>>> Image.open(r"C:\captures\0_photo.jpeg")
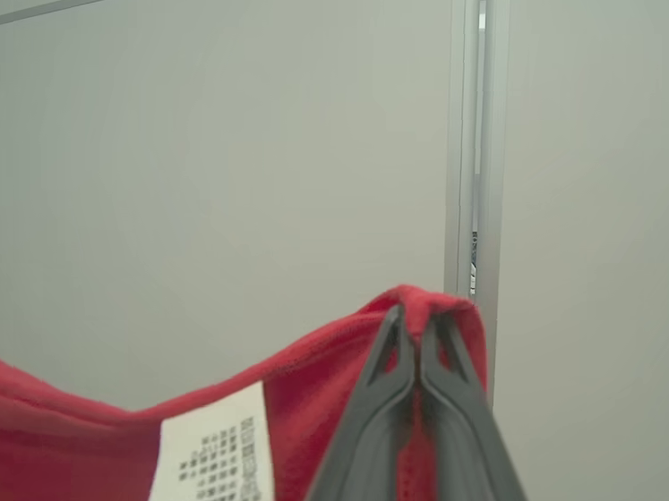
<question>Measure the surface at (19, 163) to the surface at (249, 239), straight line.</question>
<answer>60cm</answer>
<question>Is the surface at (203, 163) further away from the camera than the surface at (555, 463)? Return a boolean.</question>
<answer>true</answer>
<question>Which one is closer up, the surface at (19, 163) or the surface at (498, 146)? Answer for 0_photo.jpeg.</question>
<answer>the surface at (498, 146)</answer>
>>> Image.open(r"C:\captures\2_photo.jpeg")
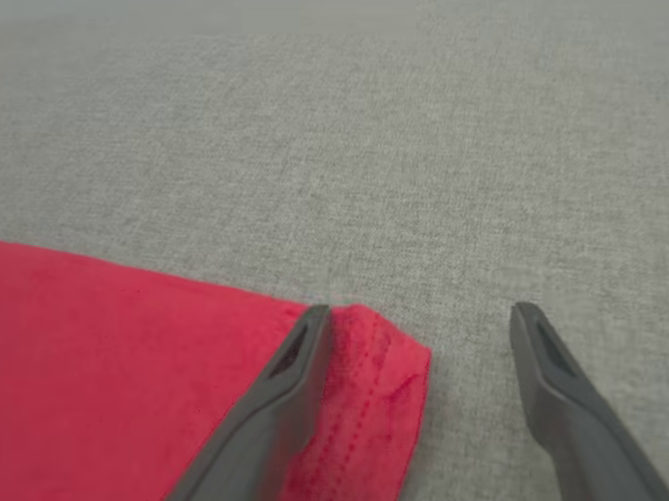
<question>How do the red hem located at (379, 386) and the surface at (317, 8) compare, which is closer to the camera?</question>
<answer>the red hem located at (379, 386)</answer>
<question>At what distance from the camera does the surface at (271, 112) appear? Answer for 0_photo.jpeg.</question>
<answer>75cm</answer>
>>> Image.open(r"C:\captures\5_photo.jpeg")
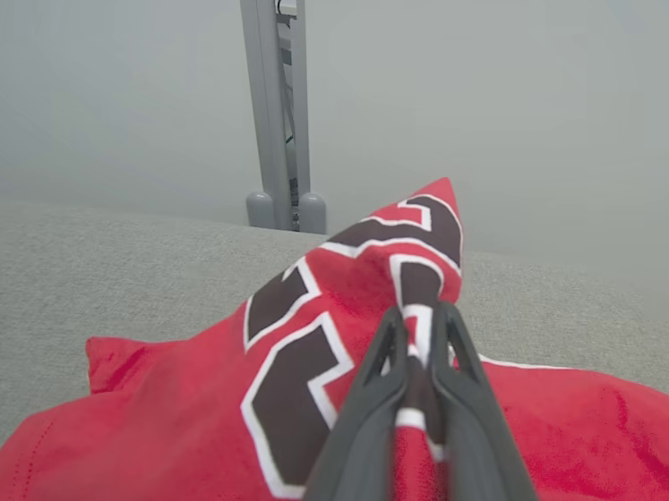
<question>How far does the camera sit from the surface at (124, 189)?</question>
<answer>71cm</answer>
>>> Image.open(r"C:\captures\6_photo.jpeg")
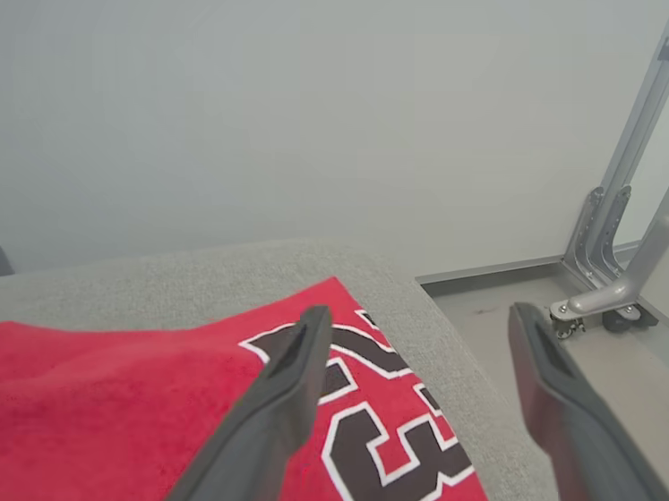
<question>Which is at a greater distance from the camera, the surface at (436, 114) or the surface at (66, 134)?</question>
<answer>the surface at (436, 114)</answer>
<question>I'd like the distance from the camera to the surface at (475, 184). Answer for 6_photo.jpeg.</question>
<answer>72cm</answer>
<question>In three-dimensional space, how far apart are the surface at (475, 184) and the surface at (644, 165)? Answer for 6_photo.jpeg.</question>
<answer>36cm</answer>
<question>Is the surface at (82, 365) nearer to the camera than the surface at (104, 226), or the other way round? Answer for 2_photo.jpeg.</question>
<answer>the surface at (82, 365)</answer>
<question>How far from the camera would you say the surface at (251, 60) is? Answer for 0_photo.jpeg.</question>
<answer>76cm</answer>
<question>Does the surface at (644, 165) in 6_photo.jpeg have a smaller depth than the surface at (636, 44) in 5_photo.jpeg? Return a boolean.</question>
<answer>false</answer>
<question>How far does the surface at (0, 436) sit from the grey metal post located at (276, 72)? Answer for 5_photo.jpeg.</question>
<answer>48cm</answer>
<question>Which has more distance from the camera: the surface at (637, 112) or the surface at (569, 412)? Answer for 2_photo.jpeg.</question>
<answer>the surface at (637, 112)</answer>
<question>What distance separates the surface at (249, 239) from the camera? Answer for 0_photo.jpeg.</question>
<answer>77cm</answer>
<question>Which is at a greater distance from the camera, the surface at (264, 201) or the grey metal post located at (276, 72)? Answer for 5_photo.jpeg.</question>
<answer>the surface at (264, 201)</answer>
